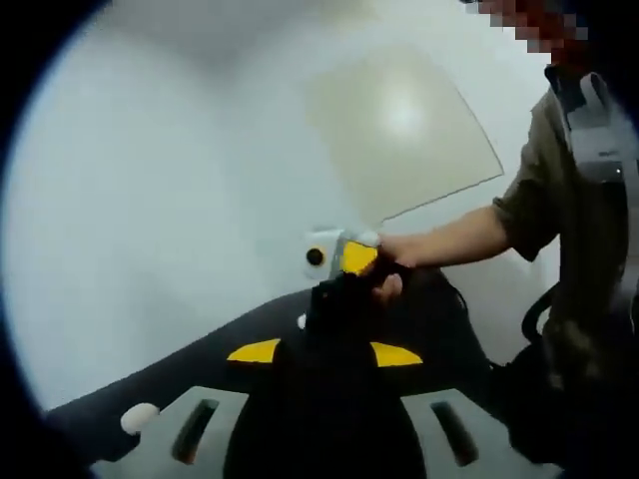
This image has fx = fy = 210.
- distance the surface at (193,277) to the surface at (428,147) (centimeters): 94.6
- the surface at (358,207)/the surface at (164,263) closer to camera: surface at (164,263)
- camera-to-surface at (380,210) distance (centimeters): 72.1
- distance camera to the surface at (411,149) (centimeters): 65.5
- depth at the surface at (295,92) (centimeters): 77.2
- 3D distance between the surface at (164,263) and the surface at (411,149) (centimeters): 92.6
